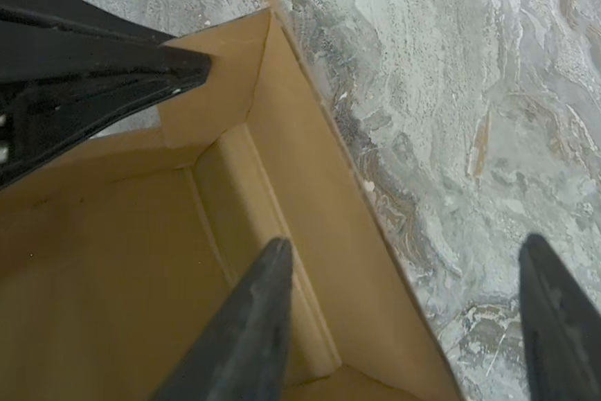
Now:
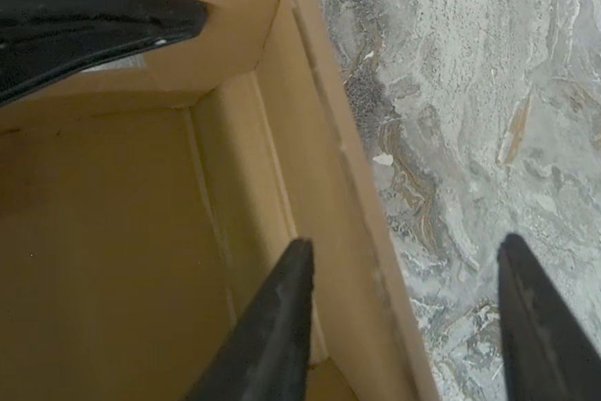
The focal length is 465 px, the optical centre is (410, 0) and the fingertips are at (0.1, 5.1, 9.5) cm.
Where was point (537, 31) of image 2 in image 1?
[488, 55]
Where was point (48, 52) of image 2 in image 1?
[94, 107]
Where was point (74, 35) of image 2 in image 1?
[112, 93]
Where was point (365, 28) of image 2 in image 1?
[337, 73]
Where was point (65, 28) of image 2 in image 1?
[109, 84]
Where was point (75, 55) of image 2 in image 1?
[114, 106]
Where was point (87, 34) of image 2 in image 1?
[121, 91]
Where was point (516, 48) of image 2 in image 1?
[472, 73]
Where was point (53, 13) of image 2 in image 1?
[105, 68]
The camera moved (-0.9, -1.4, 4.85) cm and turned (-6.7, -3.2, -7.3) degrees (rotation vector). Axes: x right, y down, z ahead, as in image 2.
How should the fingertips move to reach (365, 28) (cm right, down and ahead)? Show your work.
Match in image 1: (337, 73)
Lens distortion: small, but non-square pixels can throw off triangulation
Depth by eye ≈ 31.2 cm
Right of the camera = (x - centre x) × depth / focal length = (365 - 410) × 31.2 / 465 = -3.0 cm
Down from the camera = (y - centre y) × depth / focal length = (28 - 0) × 31.2 / 465 = 1.9 cm
Offset = (right, down, depth) - fingertips = (-3.0, 1.9, 31.2) - (0.1, 5.1, 9.5) = (-3.1, -3.2, 21.7) cm
Between the fingers? no
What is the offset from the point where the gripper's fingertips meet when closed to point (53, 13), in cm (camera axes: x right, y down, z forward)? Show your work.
Match in image 1: (105, 68)
Lens distortion: small
Without the rotation = (105, 68) rotated by (6.7, 3.2, 7.3) degrees = (140, -24)
Disparity in x = 140 - 53 = 87 px
Pixels from centre = 140 - 410 = -270 px
Depth = (focal length × move right - pixels from centre × move ahead) / disparity = (465 × (-0.9) - (-270) × 4.85) / 87 = (-418.5 - (-1309.5)) / 87 = 891 / 87 = 10.2 cm
Right of the camera = (x - centre x) × depth / focal length = (53 - 410) × 10.2 / 465 = -7.8 cm
Down from the camera = (y - centre y) × depth / focal length = (13 - 0) × 10.2 / 465 = 0.3 cm
Offset = (right, down, depth) - fingertips = (-7.8, 0.3, 10.2) - (0.1, 5.1, 9.5) = (-7.9, -4.8, 0.7) cm
Between the fingers? no
